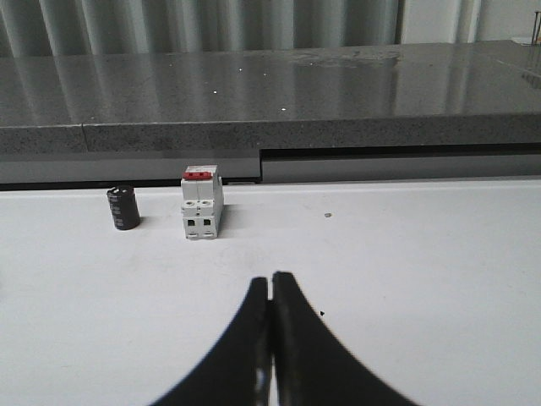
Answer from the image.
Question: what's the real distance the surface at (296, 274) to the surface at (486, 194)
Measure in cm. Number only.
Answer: 29.8

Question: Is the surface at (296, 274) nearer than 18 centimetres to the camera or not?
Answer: No

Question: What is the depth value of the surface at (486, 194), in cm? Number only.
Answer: 54.2

